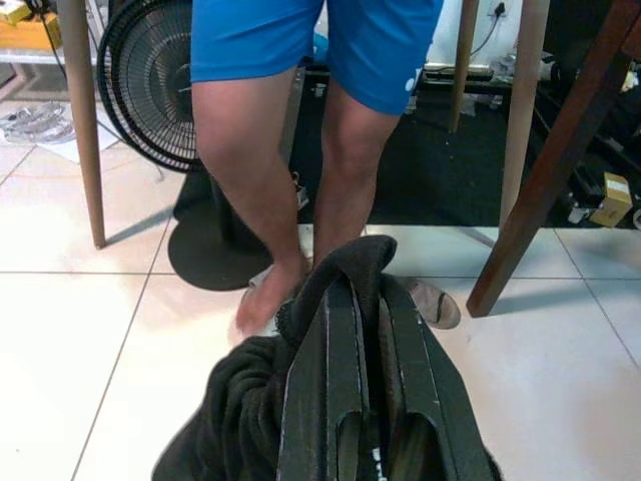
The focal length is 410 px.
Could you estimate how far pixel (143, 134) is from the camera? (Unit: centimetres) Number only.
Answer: 74.6
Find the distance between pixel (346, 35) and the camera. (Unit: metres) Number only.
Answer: 0.533
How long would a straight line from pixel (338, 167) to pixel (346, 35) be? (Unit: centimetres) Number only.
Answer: 20.5
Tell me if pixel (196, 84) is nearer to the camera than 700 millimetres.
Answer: Yep
